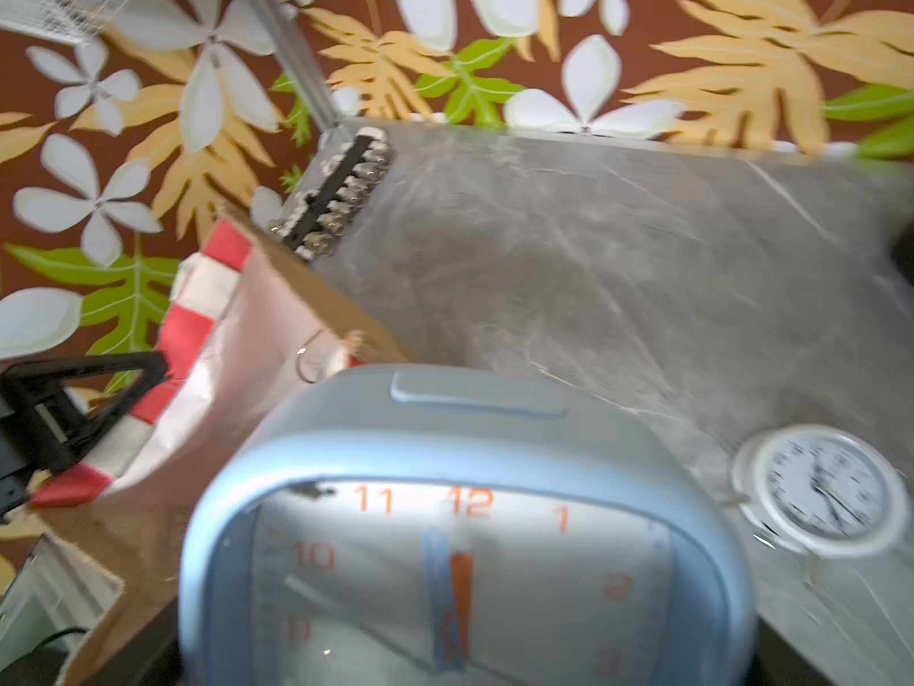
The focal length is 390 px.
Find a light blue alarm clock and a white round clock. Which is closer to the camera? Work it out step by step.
Light blue alarm clock: pixel (568, 582), depth ≈ 6.7 cm
White round clock: pixel (819, 484), depth ≈ 27.6 cm
Compare the depths: 6.7 < 27.6
Closer: light blue alarm clock
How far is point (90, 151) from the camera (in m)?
0.471
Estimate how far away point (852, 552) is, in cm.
25.2
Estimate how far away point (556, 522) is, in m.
0.065
